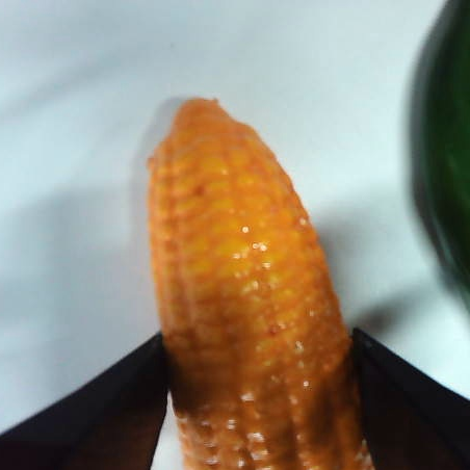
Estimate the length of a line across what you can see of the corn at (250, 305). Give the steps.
Physical span ≈ 4.4 cm
Edge pixels: (162, 324), (333, 289)
Span in the image = √((333 − 162)² + (324 − 289)²) = 175 px
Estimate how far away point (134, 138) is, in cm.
14.1
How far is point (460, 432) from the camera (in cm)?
7.9
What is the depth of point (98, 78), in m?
0.14
